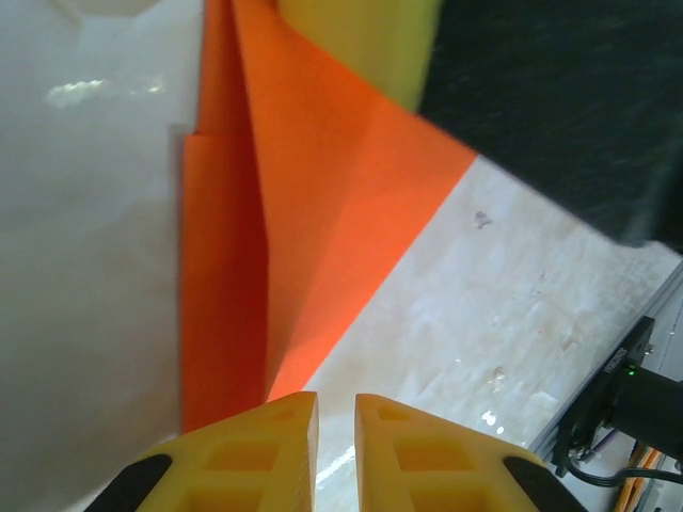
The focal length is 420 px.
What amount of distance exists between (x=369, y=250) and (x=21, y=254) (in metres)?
0.078

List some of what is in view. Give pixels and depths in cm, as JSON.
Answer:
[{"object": "orange paper", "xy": [320, 213], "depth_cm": 10.0}]

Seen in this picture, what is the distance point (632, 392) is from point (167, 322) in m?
0.413

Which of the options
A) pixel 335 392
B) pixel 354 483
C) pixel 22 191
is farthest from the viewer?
pixel 354 483

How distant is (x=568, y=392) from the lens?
1.050 ft

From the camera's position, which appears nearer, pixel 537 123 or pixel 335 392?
pixel 537 123

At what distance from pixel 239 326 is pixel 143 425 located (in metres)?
0.028

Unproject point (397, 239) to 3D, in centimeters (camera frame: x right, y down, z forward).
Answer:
(1.8, -0.6, 12.3)

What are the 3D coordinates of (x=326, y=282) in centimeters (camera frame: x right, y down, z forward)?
(-0.2, 0.6, 10.9)

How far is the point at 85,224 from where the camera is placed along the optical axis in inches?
2.69

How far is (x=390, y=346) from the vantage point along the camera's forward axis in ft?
0.454

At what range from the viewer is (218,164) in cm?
8.0

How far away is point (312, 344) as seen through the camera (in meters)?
0.112

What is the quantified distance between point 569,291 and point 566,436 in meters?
0.158

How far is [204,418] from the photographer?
96mm

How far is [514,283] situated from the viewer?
189mm

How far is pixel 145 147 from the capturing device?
7.1 centimetres

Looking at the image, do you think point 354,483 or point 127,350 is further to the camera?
point 354,483
